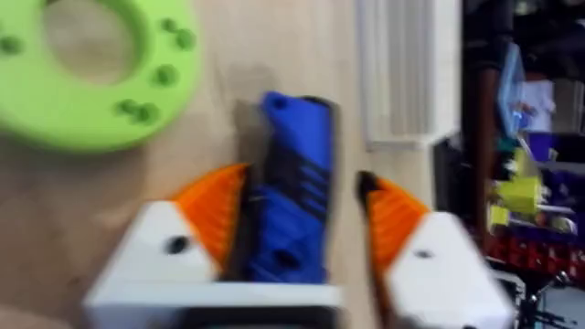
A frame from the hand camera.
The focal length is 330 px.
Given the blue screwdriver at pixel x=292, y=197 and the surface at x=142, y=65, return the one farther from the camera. The blue screwdriver at pixel x=292, y=197
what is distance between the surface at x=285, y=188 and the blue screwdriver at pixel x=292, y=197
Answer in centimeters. Around 0.6 centimeters
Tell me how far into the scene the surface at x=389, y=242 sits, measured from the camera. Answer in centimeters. Around 15.6 centimeters
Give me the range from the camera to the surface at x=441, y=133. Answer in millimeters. Around 313 millimeters
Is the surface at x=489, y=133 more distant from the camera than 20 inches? Yes
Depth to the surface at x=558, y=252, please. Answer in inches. Around 134.4 inches
